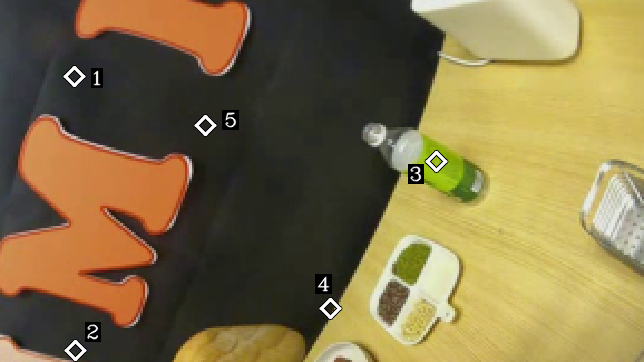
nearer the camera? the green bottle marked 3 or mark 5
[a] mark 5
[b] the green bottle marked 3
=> b
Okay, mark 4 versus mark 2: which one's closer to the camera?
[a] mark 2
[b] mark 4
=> a
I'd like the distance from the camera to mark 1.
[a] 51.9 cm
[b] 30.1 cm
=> a
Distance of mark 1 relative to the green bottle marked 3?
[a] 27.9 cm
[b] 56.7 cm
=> b
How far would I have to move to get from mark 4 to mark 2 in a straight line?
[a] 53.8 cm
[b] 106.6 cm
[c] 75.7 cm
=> a
